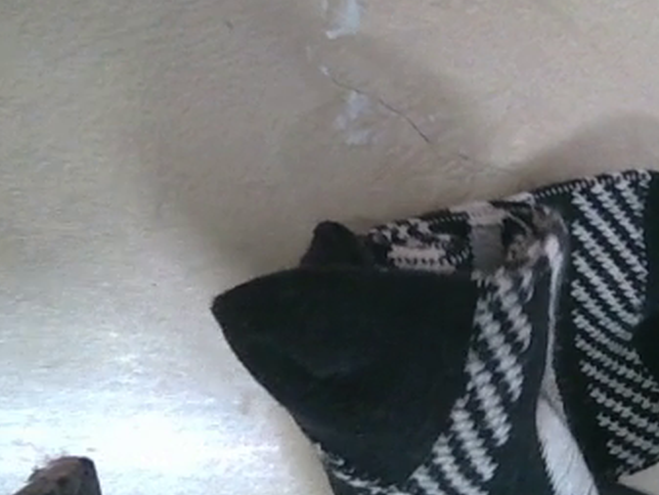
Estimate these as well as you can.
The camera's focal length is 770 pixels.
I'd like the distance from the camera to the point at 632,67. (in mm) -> Depth: 181 mm.
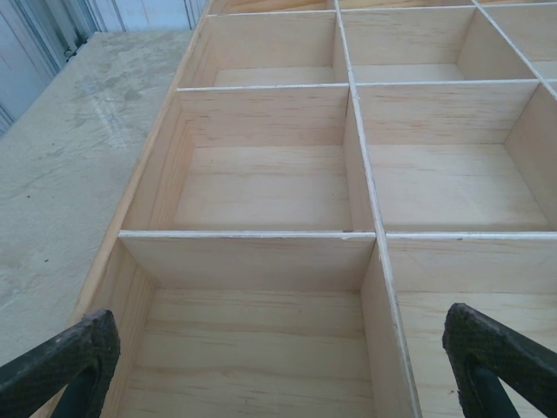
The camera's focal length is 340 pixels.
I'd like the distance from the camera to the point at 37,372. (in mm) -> Depth: 66 mm.
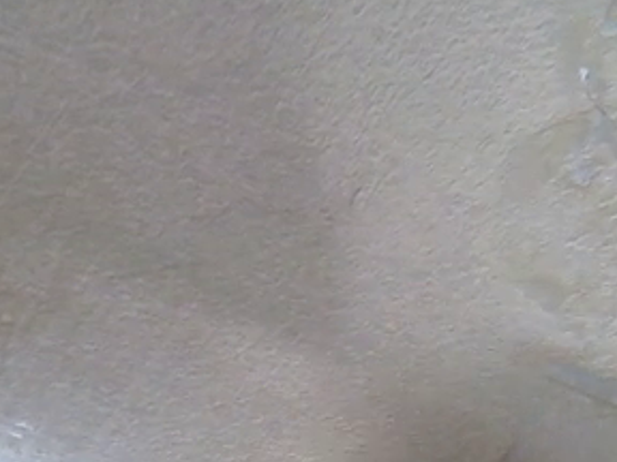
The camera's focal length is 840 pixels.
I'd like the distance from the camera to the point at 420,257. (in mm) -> Depth: 127 mm.
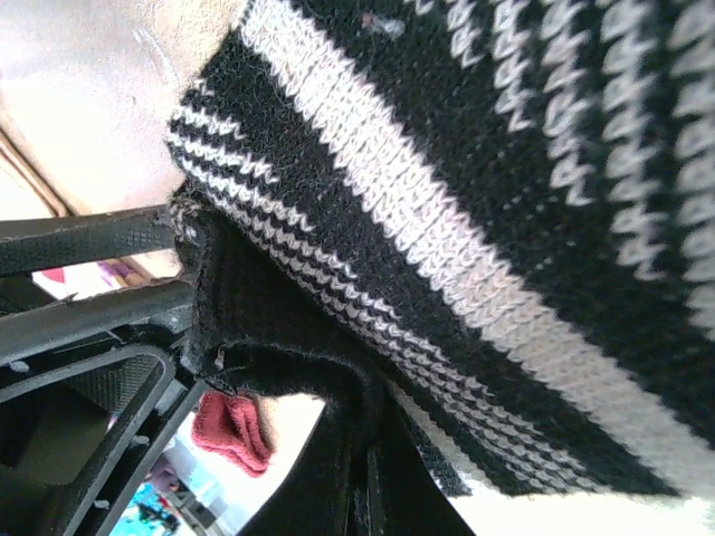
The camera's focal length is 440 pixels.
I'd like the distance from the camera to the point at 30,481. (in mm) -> Depth: 100 mm.
